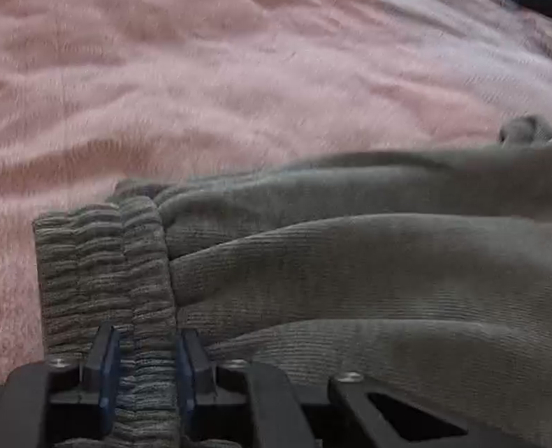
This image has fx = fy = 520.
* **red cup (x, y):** Not in this picture.
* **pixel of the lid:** No lid in this image.
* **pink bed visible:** True.
